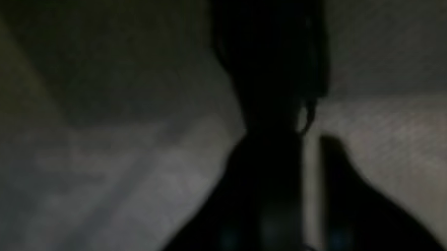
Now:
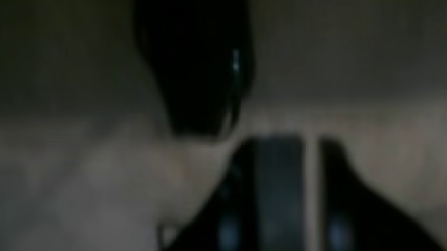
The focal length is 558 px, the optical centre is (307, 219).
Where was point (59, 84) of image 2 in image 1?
[133, 88]
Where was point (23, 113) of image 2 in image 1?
[99, 117]
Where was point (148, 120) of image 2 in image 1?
[223, 120]
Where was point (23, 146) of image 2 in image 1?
[100, 149]
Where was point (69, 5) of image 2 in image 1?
[141, 10]
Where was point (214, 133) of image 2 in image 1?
[289, 130]
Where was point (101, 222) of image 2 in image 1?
[176, 216]
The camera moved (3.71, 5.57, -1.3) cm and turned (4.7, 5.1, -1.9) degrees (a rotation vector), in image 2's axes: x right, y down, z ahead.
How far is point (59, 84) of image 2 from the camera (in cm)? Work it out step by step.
Match in image 1: (133, 88)
Lens distortion: small
With the camera's turn undone = (133, 88) rotated by (-4.7, -5.1, 1.9) degrees = (84, 126)
Shift in y = 126 − 84 = 42 px
Pixels from centre = 126 − 219 = -93 px
Depth = (focal length × move down − pixels from centre × move ahead) / shift = (558 × 5.57 − (-93) × (-1.3)) / 42 = (3108.06 − 120.9) / 42 = 2987.16 / 42 = 71.1 cm
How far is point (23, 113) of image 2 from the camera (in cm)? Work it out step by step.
Match in image 1: (99, 117)
Lens distortion: small
With the camera's turn undone = (99, 117) rotated by (-4.7, -5.1, 1.9) degrees = (46, 153)
Shift in y = 153 − 113 = 40 px
Pixels from centre = 153 − 219 = -66 px
Depth = (focal length × move down − pixels from centre × move ahead) / shift = (558 × 5.57 − (-66) × (-1.3)) / 40 = (3108.06 − 85.8) / 40 = 3022.26 / 40 = 75.6 cm
